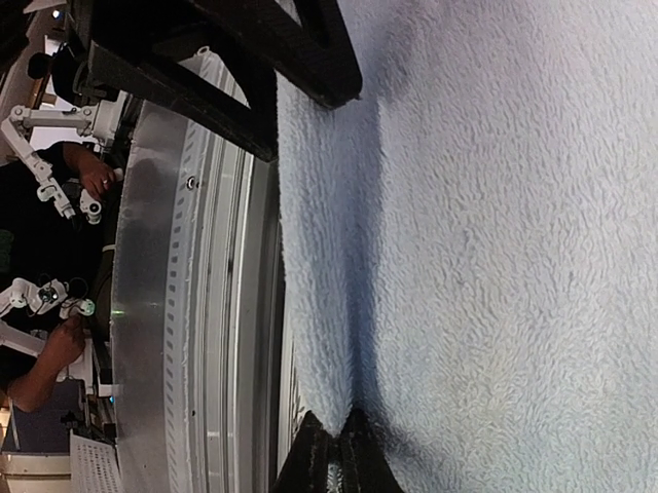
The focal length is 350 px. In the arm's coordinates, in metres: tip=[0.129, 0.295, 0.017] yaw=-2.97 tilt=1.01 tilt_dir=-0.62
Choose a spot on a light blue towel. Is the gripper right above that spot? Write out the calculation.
Light blue towel: at (469, 210)
Where the gripper would land: (340, 421)
Gap right in the image ≈ 0.045 m
Gap up in the image ≈ 0.053 m
Image right, in the arm's axes = (cos(yaw), sin(yaw)) = (cos(-2.97), sin(-2.97)) = (-0.985, -0.171)
Image up, in the arm's axes = (-sin(yaw), cos(yaw)) = (0.171, -0.985)
Move = gap right × image right + gap up × image up = 0.045 × (-0.985, -0.171) + 0.053 × (0.171, -0.985) = (-0.035, -0.060) m
Target = tip + move = (0.129, 0.295) + (-0.035, -0.060) = (0.094, 0.235) m
Distance to move = √((-0.035)² + (-0.060)²) = 0.069 m
Lined up (within 0.02 m)? 0.069 ≥ 0.02, so no
